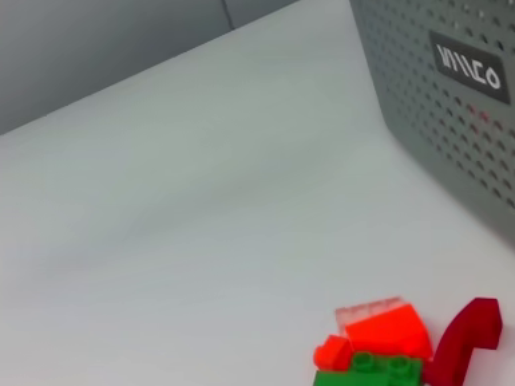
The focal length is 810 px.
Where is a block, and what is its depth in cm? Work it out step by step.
Pixel: (392, 333)
Edge pixels: (355, 352), (425, 328)
Size in the image = √((425 − 355)² + (352 − 328)²) = 74 px
Real size ≈ 3.2 cm
Distance = focal length × real size ÷ size in the image = 810 × 3.2 ÷ 74 = 35.0 cm
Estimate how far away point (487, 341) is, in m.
0.352
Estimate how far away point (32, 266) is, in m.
0.536
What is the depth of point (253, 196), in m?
0.514
